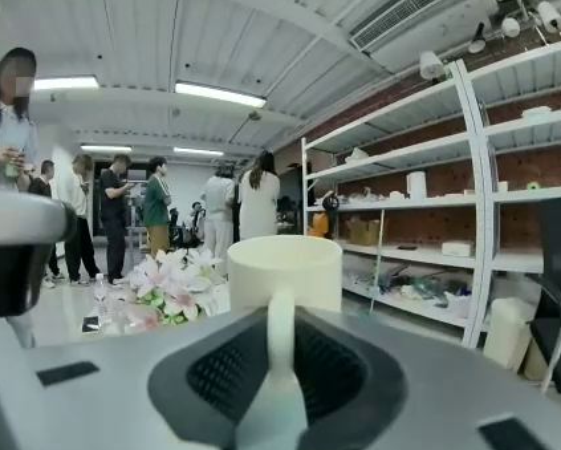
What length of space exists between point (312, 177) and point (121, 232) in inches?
111.46

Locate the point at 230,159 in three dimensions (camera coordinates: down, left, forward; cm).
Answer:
(-200.8, 156.9, 588.4)

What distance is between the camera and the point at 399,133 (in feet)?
6.739

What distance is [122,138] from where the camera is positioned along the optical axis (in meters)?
4.018

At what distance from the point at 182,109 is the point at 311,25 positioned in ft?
9.731

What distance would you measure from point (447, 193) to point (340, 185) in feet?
5.260

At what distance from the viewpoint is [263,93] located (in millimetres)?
2943

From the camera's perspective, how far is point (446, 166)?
5.409 ft

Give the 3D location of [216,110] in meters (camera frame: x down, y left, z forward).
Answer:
(-2.102, 1.184, 3.257)

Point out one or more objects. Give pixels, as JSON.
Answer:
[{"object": "cup", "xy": [283, 267]}, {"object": "handle", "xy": [281, 335]}]

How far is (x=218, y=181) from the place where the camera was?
2.777m

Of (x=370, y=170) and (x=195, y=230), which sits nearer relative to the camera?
(x=370, y=170)

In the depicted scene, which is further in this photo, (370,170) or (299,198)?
(299,198)

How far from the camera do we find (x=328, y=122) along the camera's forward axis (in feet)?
10.657

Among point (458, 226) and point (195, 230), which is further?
point (195, 230)

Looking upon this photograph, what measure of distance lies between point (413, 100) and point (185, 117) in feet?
13.533

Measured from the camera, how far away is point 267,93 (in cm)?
270.5

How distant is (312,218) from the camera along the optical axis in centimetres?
322.0
